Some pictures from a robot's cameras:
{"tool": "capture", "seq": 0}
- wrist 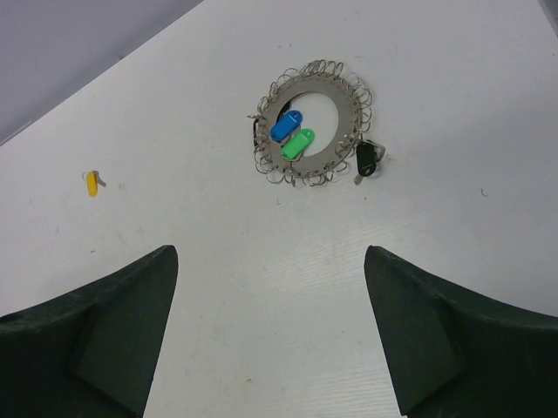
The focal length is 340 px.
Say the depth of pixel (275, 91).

47.2 cm

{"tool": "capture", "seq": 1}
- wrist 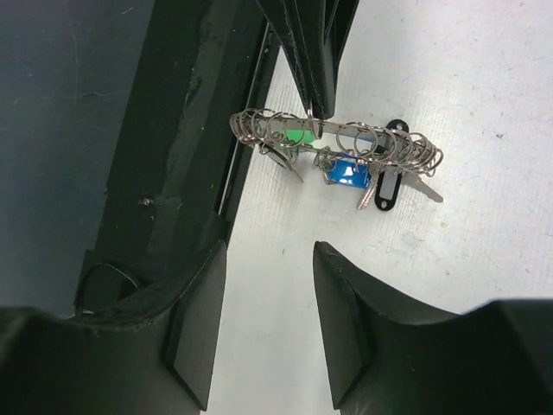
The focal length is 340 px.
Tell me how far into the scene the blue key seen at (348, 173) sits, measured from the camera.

31.2 cm

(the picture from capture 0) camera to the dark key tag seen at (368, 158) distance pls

38.3 cm

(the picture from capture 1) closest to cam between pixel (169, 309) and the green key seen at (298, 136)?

Pixel (169, 309)

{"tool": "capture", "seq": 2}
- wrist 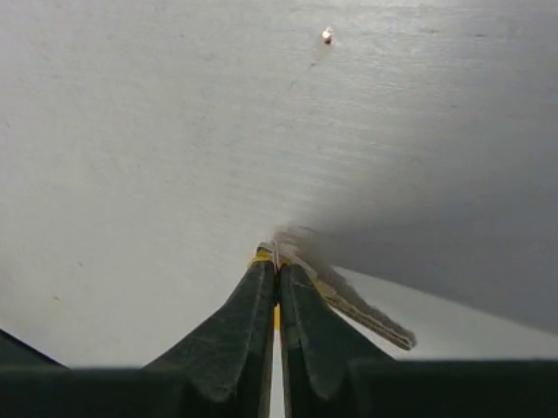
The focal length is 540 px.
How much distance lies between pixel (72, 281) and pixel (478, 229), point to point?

22.8 cm

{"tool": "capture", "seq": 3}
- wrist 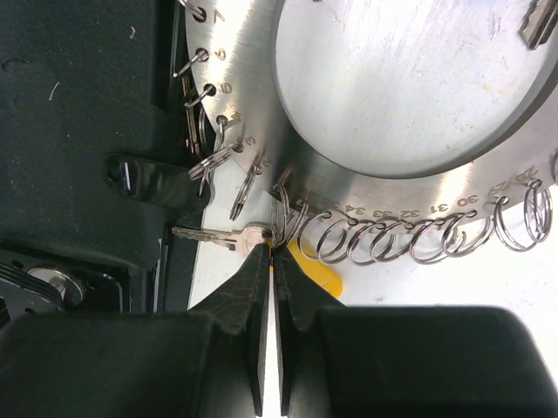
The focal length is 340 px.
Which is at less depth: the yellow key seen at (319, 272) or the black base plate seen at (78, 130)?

The black base plate

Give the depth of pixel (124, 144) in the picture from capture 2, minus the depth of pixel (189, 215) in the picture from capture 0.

-33.6 cm

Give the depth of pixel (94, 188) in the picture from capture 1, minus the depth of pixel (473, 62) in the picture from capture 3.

27.9 cm

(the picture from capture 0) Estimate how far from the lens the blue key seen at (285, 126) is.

44.6 cm

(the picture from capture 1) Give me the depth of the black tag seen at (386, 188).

32.0 cm

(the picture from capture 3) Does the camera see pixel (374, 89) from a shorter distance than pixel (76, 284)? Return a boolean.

True

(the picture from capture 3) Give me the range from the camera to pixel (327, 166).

13.3 cm

